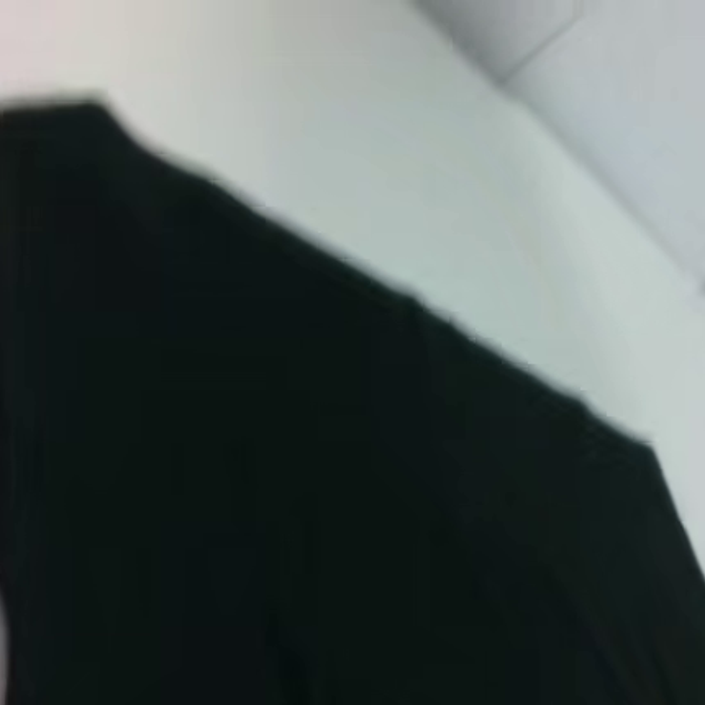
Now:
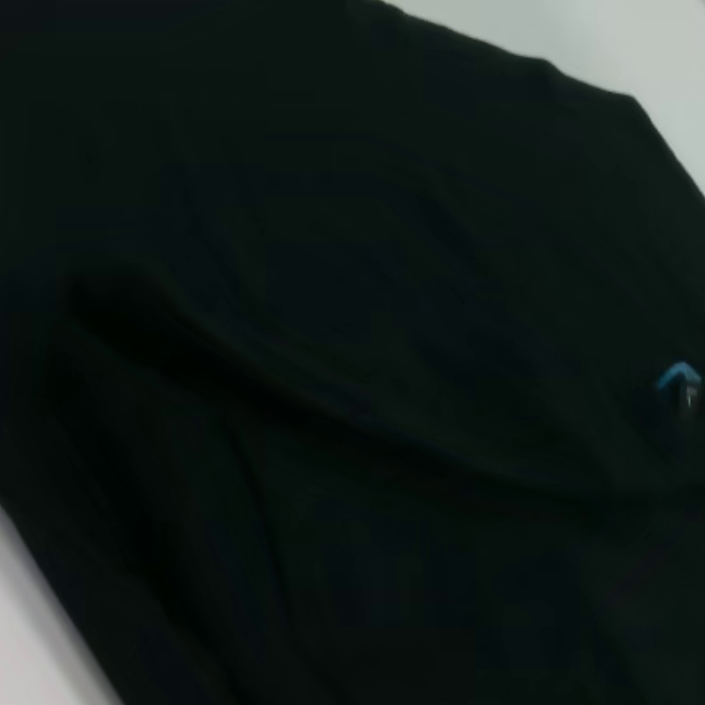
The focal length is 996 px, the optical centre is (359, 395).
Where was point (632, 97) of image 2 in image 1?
[651, 447]
